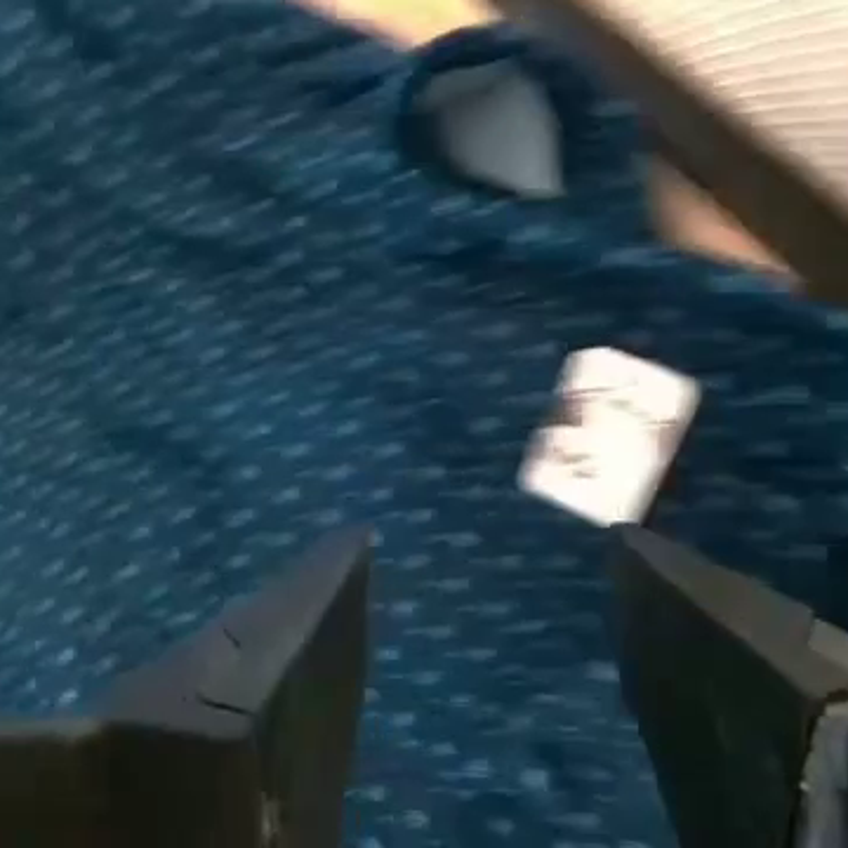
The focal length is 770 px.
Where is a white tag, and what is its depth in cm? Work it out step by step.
Location: (604, 448)
Opposite edges: (575, 511), (642, 360)
Size in pixels = sqrt((642 - 575)^2 + (511 - 360)^2) = 165 px
Physical size: about 5.0 cm
Depth = focal length * physical size / size in pixels = 770 * 5.0 / 165 = 23.3 cm
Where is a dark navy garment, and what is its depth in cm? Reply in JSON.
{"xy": [159, 333], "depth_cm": 30.8}
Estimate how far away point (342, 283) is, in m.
0.274
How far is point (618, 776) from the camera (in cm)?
21.7
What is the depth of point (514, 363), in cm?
24.8
